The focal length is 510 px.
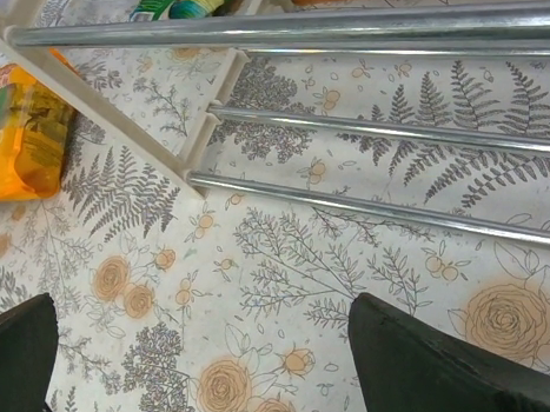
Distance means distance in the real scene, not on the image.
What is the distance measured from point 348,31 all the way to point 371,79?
23.8cm

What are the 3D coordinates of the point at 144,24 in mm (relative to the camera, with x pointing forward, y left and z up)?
(197, 51, 71)

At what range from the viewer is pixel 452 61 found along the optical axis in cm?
35.7

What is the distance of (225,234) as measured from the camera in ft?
1.24

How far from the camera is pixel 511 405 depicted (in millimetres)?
74

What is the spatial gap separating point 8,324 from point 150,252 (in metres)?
0.30

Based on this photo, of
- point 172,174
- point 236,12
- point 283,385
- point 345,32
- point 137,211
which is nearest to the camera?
point 345,32

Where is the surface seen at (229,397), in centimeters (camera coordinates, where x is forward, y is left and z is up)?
(32.2, 3.0, -12.4)

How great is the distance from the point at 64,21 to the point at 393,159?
488 millimetres

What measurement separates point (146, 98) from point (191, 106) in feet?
0.21

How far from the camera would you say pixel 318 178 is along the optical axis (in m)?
0.36

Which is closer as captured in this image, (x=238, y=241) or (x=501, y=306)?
(x=501, y=306)

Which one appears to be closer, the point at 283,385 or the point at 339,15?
the point at 339,15

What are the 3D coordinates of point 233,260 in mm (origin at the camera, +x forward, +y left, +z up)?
(366, 30, -40)

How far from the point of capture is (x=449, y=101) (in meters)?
0.35

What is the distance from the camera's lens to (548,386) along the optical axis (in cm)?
8.4

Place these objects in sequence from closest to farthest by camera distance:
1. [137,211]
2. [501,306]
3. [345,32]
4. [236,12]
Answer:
[345,32] < [501,306] < [137,211] < [236,12]

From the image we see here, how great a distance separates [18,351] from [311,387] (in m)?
0.23

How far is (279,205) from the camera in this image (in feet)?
1.21

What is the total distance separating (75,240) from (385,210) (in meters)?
0.28

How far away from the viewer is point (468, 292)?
0.29 meters

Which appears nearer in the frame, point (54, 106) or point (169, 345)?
point (169, 345)

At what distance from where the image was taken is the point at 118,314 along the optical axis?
0.39 metres
